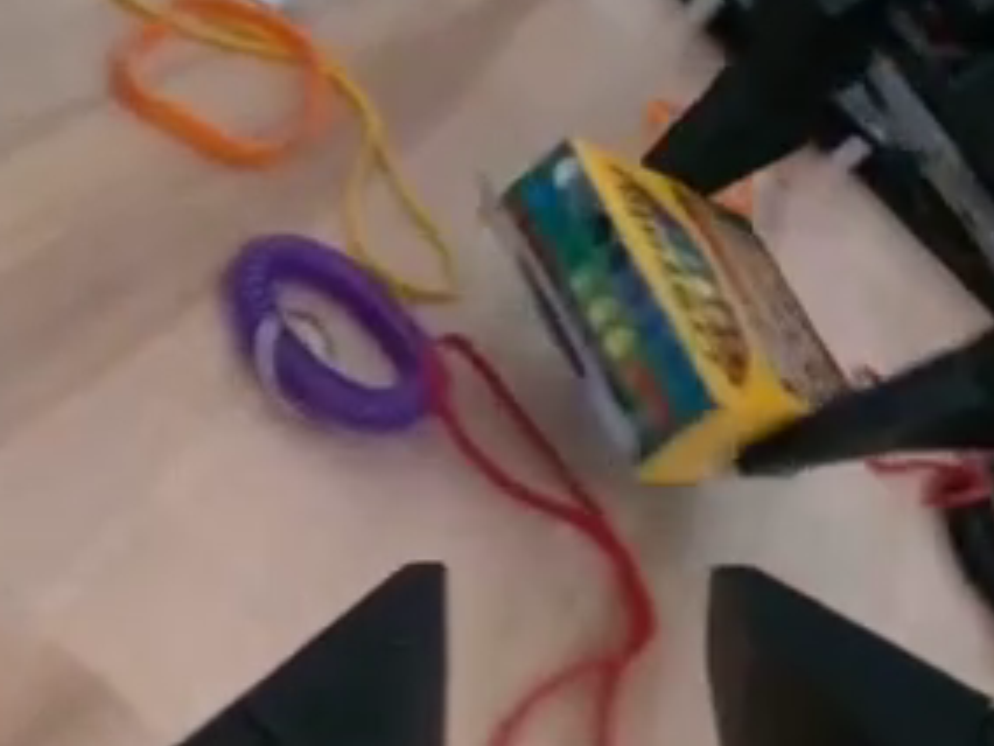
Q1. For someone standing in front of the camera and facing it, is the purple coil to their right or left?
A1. right

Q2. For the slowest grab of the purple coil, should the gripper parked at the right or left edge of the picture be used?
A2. right

